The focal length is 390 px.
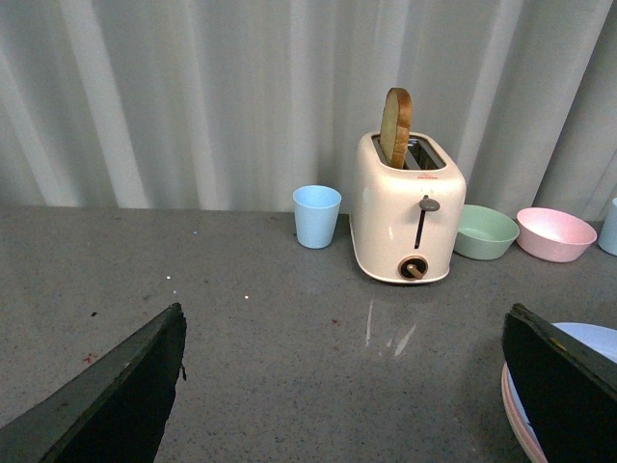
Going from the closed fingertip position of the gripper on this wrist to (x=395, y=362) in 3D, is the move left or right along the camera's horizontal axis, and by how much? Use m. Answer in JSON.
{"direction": "right", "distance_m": 0.091}

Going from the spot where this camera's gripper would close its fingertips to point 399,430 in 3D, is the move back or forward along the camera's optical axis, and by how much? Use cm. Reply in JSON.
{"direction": "forward", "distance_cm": 26.4}

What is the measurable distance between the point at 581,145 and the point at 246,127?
23.12 inches

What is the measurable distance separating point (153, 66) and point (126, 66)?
0.134ft

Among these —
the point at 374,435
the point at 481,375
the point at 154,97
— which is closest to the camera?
the point at 374,435

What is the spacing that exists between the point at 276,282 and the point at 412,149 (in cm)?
31.3

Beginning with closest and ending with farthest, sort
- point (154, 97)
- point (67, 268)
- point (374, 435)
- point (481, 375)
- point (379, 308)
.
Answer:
point (374, 435)
point (481, 375)
point (379, 308)
point (67, 268)
point (154, 97)

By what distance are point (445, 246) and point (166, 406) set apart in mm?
480

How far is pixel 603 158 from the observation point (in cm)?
67.1

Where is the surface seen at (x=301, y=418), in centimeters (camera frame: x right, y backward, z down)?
(-0.7, -37.5, 17.7)

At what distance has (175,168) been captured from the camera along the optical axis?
0.722m

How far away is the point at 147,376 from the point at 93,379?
0.011 meters

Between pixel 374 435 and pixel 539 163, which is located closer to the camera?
pixel 374 435

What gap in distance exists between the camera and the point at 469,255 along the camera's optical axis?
0.621 meters

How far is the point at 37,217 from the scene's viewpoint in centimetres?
70.6

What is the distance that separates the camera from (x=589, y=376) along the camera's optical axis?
0.237 ft

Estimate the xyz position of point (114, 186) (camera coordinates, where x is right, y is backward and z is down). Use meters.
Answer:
(-0.361, -0.712, -0.094)

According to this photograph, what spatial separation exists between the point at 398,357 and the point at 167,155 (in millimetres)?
533

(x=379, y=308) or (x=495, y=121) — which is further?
(x=495, y=121)

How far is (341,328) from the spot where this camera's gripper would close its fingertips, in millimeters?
393

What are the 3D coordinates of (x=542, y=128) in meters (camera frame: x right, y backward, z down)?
(0.389, -0.633, -0.180)

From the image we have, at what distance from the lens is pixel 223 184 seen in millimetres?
714

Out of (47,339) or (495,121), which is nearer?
(47,339)

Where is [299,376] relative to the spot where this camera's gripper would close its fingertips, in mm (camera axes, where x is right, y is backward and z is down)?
(-18, -315, 130)

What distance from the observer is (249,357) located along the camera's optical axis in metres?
0.438

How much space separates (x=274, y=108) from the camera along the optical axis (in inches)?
25.38

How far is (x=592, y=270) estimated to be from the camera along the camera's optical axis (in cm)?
60.3
